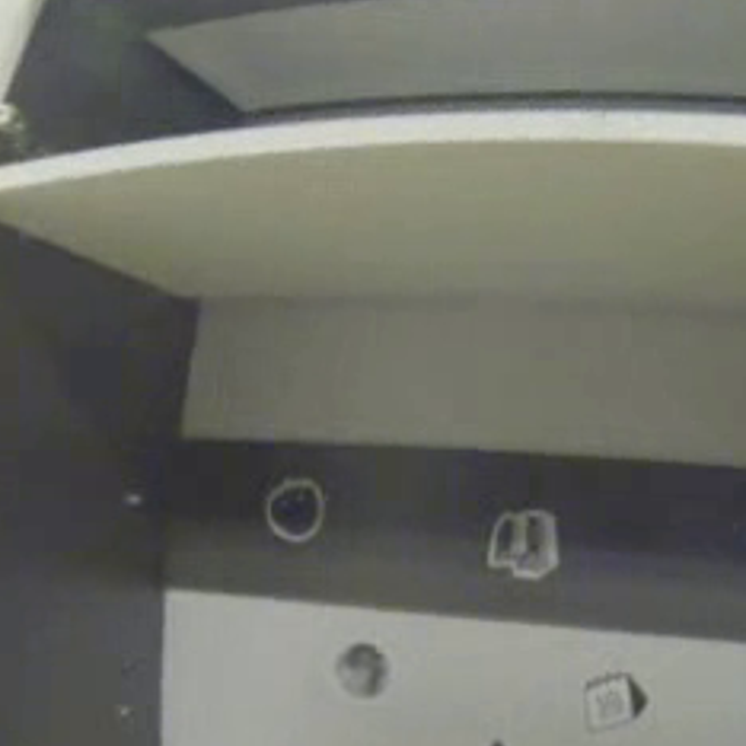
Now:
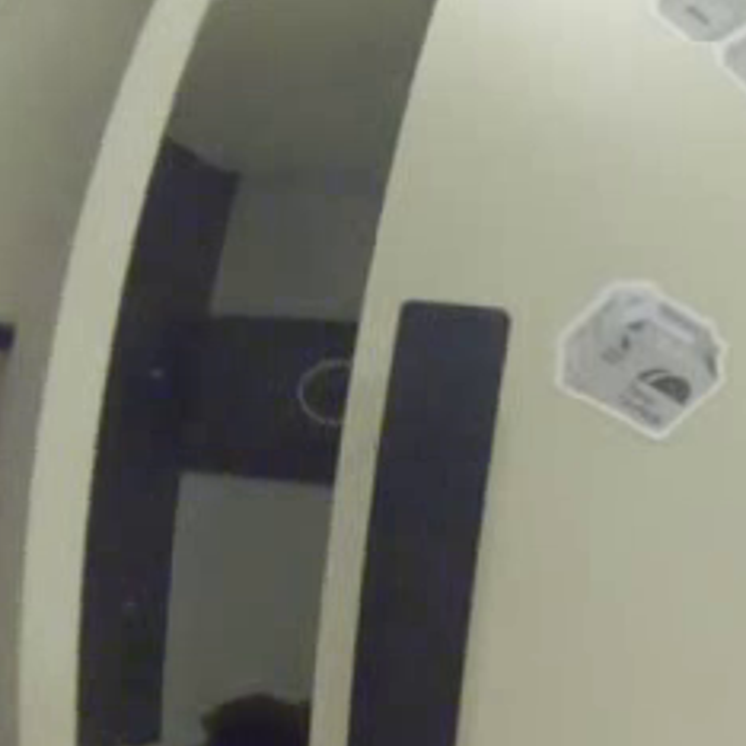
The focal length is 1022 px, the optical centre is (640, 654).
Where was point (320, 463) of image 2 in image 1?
[294, 577]
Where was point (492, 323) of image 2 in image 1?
moved
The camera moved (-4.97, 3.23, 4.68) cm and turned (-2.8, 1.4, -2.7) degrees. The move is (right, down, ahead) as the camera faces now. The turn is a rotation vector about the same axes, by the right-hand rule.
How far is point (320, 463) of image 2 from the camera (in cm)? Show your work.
Match in image 1: (294, 577)
Lens distortion: too large to triangulate
Depth by eye ≈ 61.8 cm
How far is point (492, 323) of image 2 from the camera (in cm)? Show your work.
Match in image 1: it moved, so can't triangulate
Depth by eye ≈ 24.5 cm
